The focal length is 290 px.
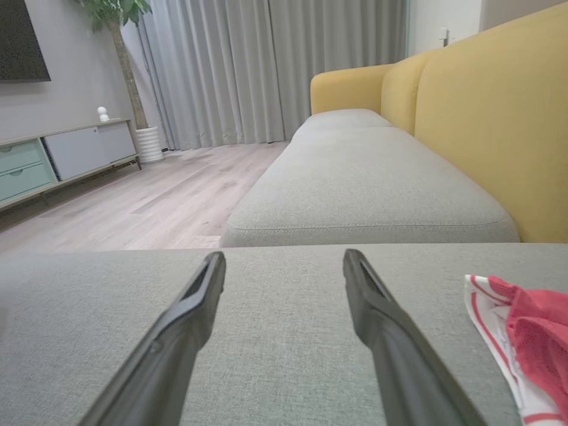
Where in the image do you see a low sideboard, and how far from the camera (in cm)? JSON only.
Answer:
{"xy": [48, 159], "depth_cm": 200.7}

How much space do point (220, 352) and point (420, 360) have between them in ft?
0.624

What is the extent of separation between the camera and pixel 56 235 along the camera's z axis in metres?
1.553

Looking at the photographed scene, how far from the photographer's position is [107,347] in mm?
235

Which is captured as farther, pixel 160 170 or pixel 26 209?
pixel 160 170

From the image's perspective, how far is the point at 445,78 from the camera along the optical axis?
3.289 feet

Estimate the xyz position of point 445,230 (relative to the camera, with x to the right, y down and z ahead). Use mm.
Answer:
(272, 30, 490)

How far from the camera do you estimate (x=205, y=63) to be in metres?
3.517

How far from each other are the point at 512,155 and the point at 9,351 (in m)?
0.793

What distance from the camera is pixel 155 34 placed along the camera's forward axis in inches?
137.06

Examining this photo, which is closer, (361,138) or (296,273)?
(296,273)

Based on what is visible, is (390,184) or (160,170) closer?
(390,184)

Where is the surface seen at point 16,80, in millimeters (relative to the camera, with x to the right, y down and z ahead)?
(-1931, -964, 2072)

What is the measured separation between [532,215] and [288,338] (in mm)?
514

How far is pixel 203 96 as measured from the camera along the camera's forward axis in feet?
12.004

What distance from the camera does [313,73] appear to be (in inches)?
131.78

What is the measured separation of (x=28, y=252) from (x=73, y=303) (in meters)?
1.492

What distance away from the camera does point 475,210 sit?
0.513 m
